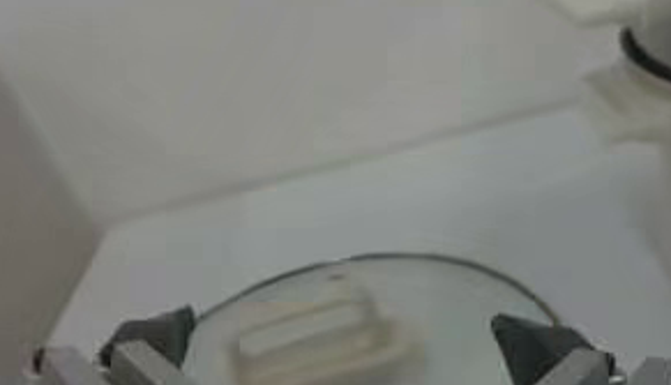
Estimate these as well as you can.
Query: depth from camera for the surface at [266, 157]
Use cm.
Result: 73.3 cm.
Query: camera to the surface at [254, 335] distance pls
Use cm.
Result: 42.5 cm.
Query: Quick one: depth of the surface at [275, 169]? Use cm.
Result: 73.7 cm.
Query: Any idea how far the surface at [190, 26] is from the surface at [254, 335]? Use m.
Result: 0.352 m.
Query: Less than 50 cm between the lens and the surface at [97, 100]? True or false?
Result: False.
